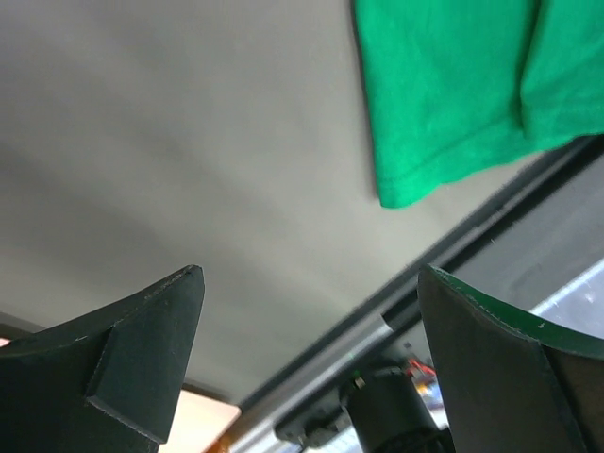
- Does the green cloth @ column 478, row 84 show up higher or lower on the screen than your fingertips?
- Higher
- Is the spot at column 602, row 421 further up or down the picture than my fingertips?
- Down
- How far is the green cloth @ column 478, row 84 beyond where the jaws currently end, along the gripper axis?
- Approximately 10.7 centimetres
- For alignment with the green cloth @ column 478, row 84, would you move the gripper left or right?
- Right
